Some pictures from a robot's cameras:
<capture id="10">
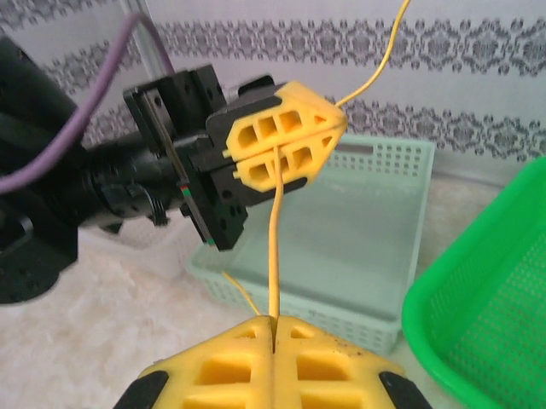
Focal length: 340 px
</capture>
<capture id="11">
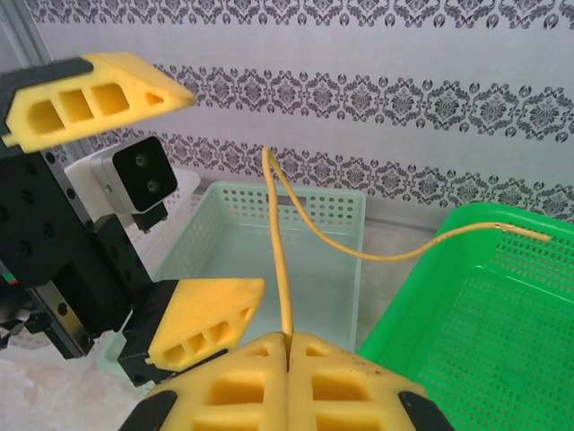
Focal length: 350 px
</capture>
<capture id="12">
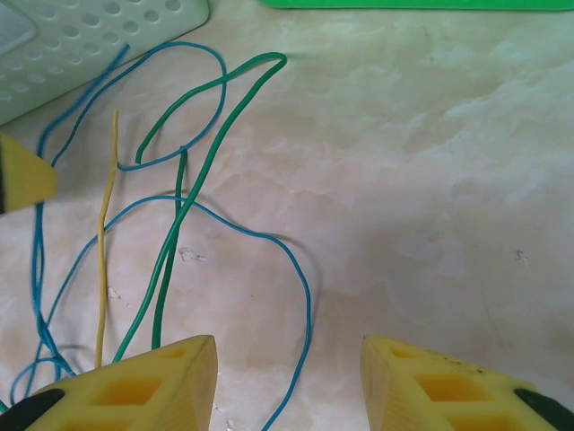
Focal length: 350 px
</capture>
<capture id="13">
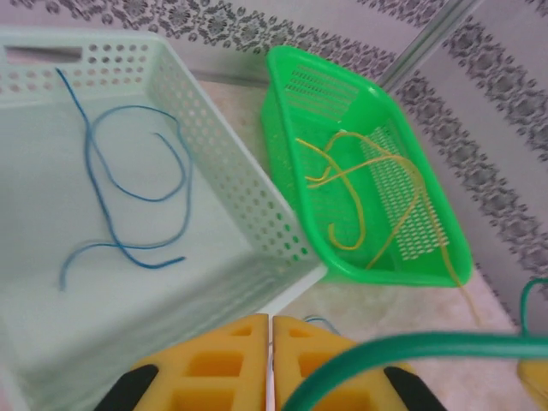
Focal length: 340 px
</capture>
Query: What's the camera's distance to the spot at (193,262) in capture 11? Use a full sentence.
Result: The spot at (193,262) in capture 11 is at a depth of 0.540 meters.
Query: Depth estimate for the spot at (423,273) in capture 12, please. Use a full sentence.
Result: The z-distance from the camera to the spot at (423,273) in capture 12 is 0.149 meters.
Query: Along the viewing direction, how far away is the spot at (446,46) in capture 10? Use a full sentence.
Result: Looking through the camera, the spot at (446,46) in capture 10 is about 0.484 meters away.
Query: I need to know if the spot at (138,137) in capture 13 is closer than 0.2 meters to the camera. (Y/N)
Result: N
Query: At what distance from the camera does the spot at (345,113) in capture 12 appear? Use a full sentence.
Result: Measured from the camera, the spot at (345,113) in capture 12 is 0.178 meters away.
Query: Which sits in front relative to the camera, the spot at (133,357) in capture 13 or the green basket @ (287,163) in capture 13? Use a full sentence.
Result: Between the green basket @ (287,163) in capture 13 and the spot at (133,357) in capture 13, the nearer to the camera turns out to be the spot at (133,357) in capture 13.
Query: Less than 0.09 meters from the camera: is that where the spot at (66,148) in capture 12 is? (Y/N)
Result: N
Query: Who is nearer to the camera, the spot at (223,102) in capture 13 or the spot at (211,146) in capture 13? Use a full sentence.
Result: Checking the spot at (223,102) in capture 13 against the spot at (211,146) in capture 13, the one with less depth is the spot at (211,146) in capture 13.
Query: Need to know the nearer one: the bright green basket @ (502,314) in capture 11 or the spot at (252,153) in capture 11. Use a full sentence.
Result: Between the bright green basket @ (502,314) in capture 11 and the spot at (252,153) in capture 11, the one closer to the camera is the bright green basket @ (502,314) in capture 11.
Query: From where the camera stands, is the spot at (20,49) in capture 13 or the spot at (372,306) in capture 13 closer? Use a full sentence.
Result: Measured from the camera, the closer of the spot at (20,49) in capture 13 and the spot at (372,306) in capture 13 is the spot at (20,49) in capture 13.
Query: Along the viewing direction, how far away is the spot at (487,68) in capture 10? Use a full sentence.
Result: The camera sees the spot at (487,68) in capture 10 at a depth of 0.473 meters.
